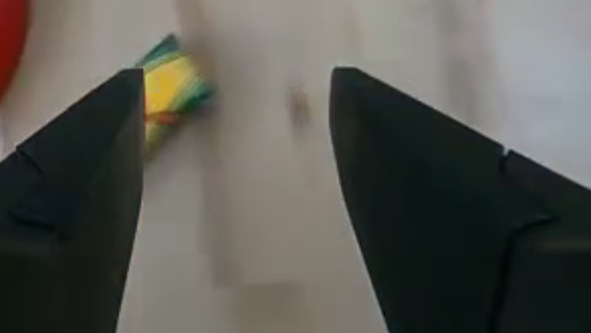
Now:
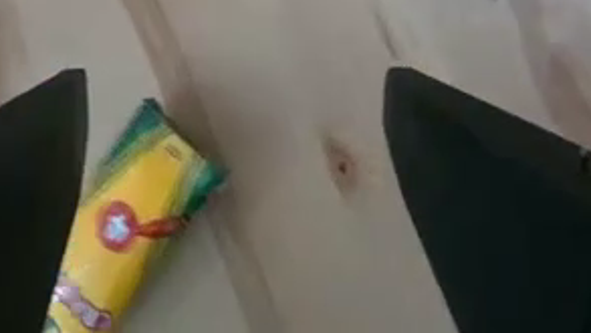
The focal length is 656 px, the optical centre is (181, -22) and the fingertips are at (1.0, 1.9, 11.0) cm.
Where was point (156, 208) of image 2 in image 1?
[163, 103]
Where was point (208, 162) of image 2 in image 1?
[203, 81]
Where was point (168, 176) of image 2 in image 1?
[173, 84]
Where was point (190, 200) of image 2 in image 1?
[185, 103]
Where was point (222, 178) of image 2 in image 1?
[209, 95]
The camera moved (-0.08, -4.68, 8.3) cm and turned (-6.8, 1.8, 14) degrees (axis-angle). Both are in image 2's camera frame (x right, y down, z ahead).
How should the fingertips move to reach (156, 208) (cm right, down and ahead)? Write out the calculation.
In image 1: (163, 103)
Lens distortion: small
Without the rotation = (163, 103) rotated by (6.8, -1.8, -14) degrees = (164, 28)
Parallax in y = 28 - 208 = -180 px
Pixels from centre = 28 - (-22) = 50 px
Depth = (focal length * move down - pixels from centre * move ahead) / parallax = (656 * (-4.68) - 50 * 8.3) / (-180) = (-3070.08 - 415) / (-180) = -3485.08 / (-180) = 19.4 cm
Right of the camera = (x - centre x) * depth / focal length = (156 - 181) * 19.4 / 656 = -0.7 cm
Down from the camera = (y - centre y) * depth / focal length = (208 - (-22)) * 19.4 / 656 = 6.8 cm
Offset = (right, down, depth) - fingertips = (-0.7, 6.8, 19.4) - (1.0, 1.9, 11.0) = (-1.7, 4.9, 8.4) cm
Between the fingers? no
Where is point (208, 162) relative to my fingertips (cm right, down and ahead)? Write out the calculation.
In image 1: (203, 81)
Lens distortion: small
Without the rotation = (203, 81) rotated by (6.8, -1.8, -14) degrees = (197, -3)
Parallax in y = -3 - 162 = -165 px
Pixels from centre = -3 - (-22) = 19 px
Depth = (focal length * move down - pixels from centre * move ahead) / parallax = (656 * (-4.68) - 19 * 8.3) / (-165) = (-3070.08 - 157.7) / (-165) = -3227.78 / (-165) = 19.6 cm
Right of the camera = (x - centre x) * depth / focal length = (208 - 181) * 19.6 / 656 = 0.8 cm
Down from the camera = (y - centre y) * depth / focal length = (162 - (-22)) * 19.6 / 656 = 5.5 cm
Offset = (right, down, depth) - fingertips = (0.8, 5.5, 19.6) - (1.0, 1.9, 11.0) = (-0.2, 3.6, 8.6) cm
Between the fingers? no
